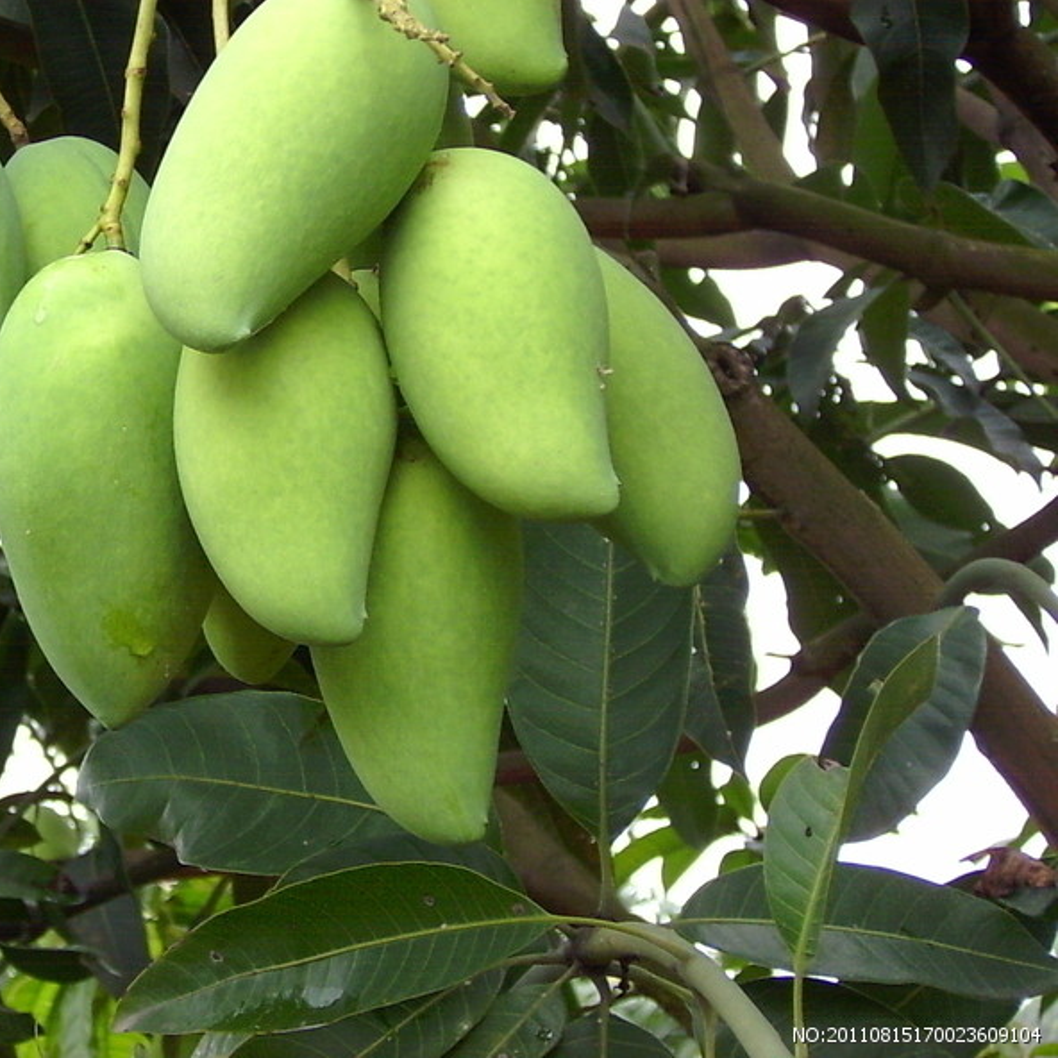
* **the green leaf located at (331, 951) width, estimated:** 44 millimeters
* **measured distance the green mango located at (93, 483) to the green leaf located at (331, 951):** 244 millimeters
